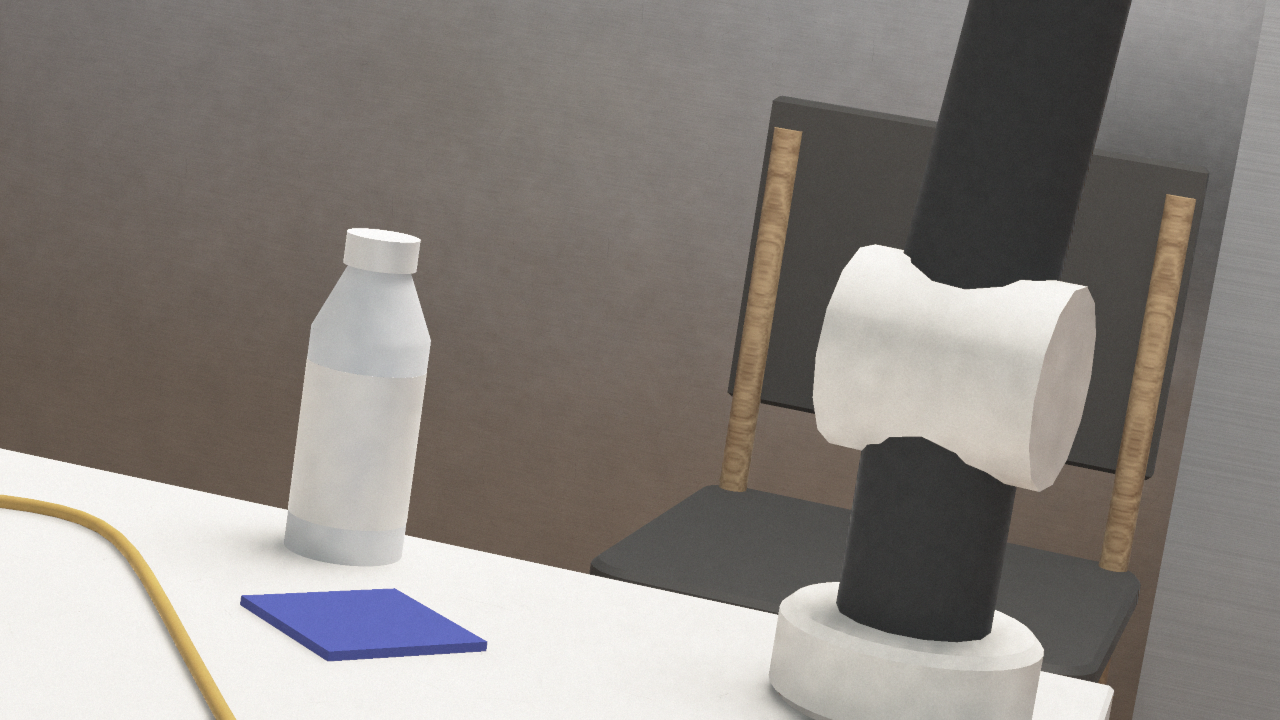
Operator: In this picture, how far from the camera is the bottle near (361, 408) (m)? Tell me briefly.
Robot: Close to 1.051 m.
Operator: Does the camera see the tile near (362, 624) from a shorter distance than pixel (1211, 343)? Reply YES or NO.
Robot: YES
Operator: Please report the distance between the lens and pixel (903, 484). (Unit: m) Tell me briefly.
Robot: About 0.941 m from the camera.
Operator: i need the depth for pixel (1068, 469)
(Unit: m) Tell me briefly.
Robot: 3.395 m, roughly.
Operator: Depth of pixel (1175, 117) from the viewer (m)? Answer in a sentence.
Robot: The depth is 3.299 m.
